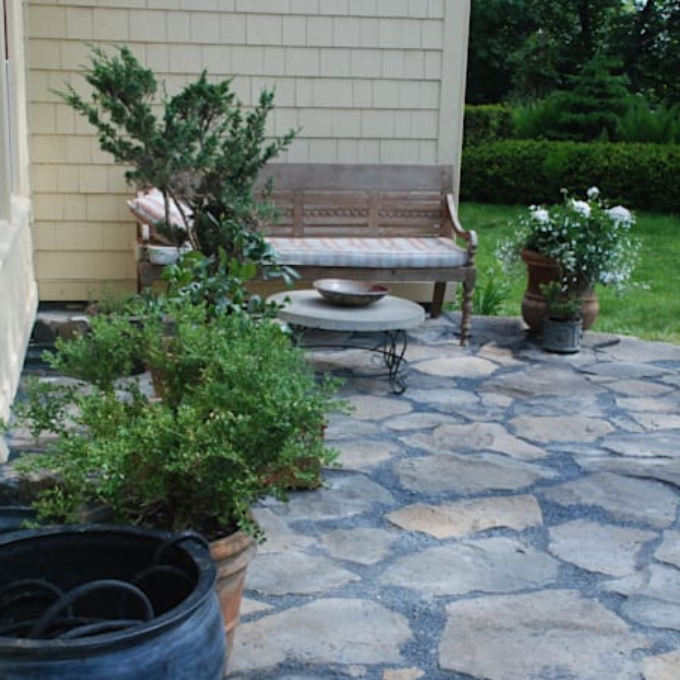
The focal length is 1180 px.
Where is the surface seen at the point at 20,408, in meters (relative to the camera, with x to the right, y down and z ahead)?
(-0.98, 0.21, 3.59)

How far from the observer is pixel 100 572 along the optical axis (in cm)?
278

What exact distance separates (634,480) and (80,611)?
2619mm

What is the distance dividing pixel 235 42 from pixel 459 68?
1.39 m

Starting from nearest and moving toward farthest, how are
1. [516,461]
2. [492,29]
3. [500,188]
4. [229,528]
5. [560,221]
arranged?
[229,528] < [516,461] < [560,221] < [500,188] < [492,29]

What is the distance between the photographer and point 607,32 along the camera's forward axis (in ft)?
58.3

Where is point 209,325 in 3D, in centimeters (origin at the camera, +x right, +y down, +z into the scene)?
(-41, -5, 374)

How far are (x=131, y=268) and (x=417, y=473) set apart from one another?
10.6ft

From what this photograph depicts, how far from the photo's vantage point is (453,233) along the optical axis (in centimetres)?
729

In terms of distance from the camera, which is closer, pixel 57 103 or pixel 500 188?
pixel 57 103

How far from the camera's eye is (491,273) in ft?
29.3

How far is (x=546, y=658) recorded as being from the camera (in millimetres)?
3210

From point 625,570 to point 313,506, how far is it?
115cm

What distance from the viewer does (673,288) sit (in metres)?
9.25

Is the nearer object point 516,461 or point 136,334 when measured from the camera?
point 136,334

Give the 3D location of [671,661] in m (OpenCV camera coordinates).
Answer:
(0.91, 0.88, 3.21)

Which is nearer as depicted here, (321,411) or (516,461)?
(321,411)

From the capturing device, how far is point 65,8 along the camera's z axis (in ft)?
22.6

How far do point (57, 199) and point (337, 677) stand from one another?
15.6 feet

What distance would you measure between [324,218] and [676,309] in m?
2.74

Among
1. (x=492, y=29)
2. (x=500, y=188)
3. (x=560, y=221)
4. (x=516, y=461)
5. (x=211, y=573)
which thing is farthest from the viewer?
(x=492, y=29)

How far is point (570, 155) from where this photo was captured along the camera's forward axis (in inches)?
540

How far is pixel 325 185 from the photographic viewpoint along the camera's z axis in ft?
24.1
